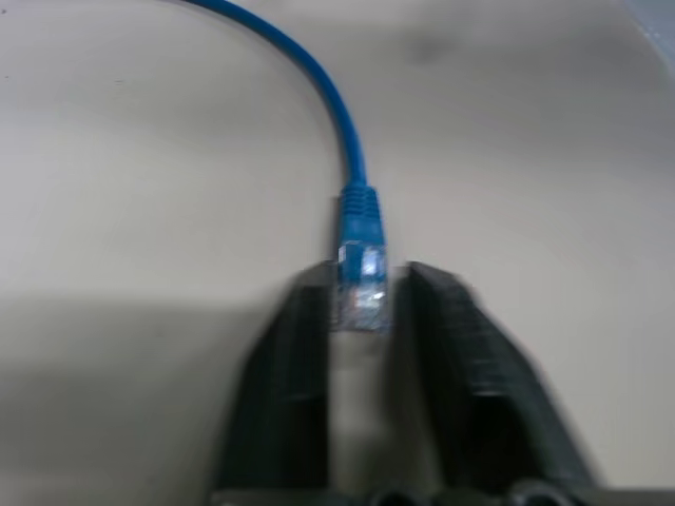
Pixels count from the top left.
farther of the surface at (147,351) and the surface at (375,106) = the surface at (375,106)
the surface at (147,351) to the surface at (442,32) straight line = 5.8 inches
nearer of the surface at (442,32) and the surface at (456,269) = the surface at (456,269)
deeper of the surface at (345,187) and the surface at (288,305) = the surface at (345,187)
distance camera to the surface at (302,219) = 4.2 inches
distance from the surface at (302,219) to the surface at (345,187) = 0.6 inches
